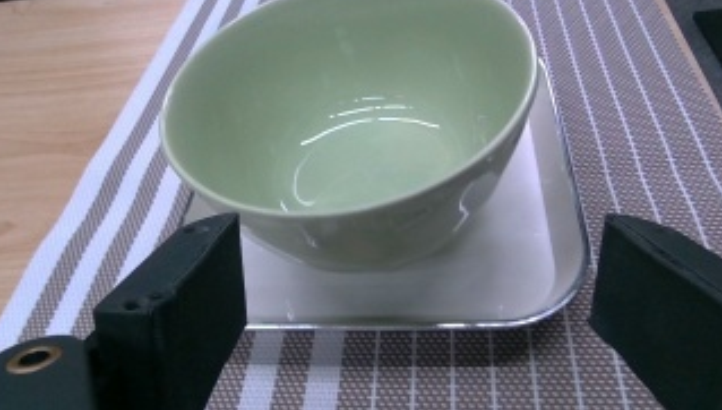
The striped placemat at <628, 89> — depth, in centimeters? about 22.5 centimeters
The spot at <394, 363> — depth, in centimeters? about 16.6 centimeters
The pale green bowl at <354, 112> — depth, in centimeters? about 22.3 centimeters
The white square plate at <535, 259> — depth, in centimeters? about 17.6 centimeters
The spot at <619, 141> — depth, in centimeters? about 20.7 centimeters
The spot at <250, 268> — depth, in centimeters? about 19.9 centimeters
